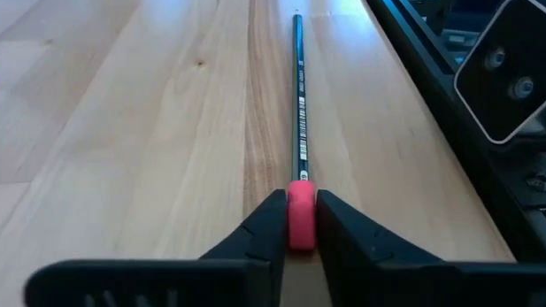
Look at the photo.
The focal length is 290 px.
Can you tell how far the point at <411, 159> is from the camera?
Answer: 129 millimeters
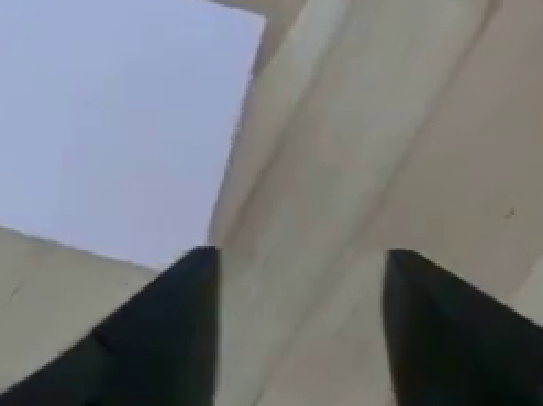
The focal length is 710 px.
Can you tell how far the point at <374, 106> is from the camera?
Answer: 202 millimeters
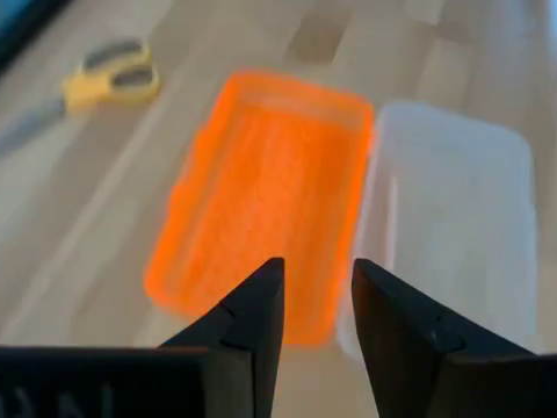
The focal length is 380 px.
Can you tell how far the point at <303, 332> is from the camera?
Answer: 279 millimeters
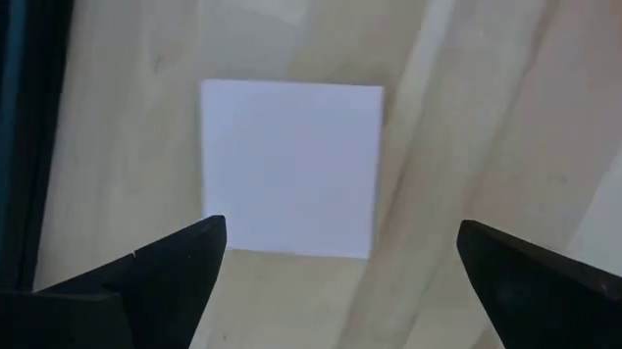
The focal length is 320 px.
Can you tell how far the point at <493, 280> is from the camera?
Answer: 87 millimeters
